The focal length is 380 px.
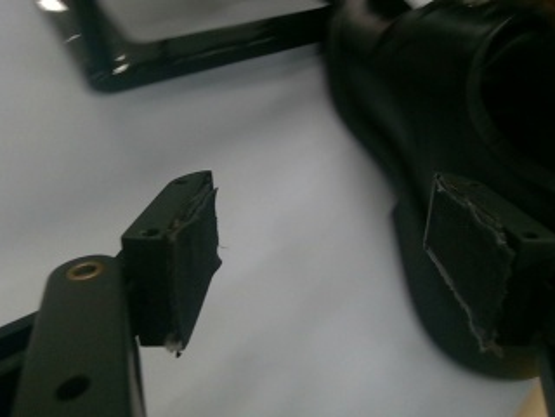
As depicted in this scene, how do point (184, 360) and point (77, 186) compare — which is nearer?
point (184, 360)

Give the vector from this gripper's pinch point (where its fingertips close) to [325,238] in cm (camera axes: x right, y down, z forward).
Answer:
(1.0, 1.0, 9.2)

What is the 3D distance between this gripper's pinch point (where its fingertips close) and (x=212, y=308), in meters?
0.086

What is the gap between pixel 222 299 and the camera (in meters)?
0.176

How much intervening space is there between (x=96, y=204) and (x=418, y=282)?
0.557 ft

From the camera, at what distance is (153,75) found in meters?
0.251

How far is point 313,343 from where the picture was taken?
6.65 inches

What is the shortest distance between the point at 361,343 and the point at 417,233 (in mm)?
68

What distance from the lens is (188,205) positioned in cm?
8.8

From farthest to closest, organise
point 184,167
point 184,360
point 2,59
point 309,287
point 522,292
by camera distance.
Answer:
point 2,59 > point 184,167 > point 309,287 > point 184,360 > point 522,292

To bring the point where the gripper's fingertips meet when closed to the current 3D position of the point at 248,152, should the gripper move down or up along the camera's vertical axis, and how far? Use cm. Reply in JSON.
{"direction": "up", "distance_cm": 4.1}

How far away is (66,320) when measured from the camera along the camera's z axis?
63 mm

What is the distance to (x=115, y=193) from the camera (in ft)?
0.660

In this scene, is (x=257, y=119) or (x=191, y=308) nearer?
(x=191, y=308)

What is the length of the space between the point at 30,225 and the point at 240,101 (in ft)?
0.474

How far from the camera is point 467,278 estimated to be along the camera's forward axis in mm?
85

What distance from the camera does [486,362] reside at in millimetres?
166

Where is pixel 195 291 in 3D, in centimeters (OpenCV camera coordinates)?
(-1.9, 1.9, 8.8)

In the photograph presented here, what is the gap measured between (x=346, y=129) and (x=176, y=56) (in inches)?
5.01

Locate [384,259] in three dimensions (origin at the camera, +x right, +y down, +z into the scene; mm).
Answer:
(58, 28, 200)

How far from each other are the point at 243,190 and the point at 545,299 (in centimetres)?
16.3

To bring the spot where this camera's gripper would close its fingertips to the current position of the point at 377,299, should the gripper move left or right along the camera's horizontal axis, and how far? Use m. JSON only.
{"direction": "right", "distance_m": 0.034}

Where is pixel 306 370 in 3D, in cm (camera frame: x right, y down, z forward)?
(1.3, 7.0, 16.1)

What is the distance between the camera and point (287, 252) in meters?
0.195

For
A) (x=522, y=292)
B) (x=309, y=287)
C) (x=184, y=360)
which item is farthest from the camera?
(x=309, y=287)

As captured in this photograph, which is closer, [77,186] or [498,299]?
[498,299]

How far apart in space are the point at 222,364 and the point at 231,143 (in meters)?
0.130
